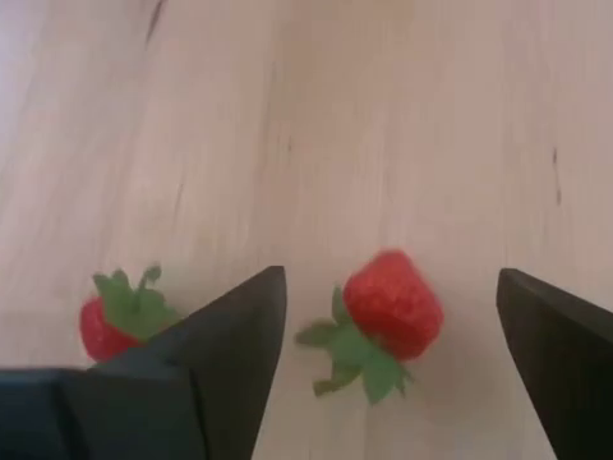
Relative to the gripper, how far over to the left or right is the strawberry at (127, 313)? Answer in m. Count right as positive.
-0.077
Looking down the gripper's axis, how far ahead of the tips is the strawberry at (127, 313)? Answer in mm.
9
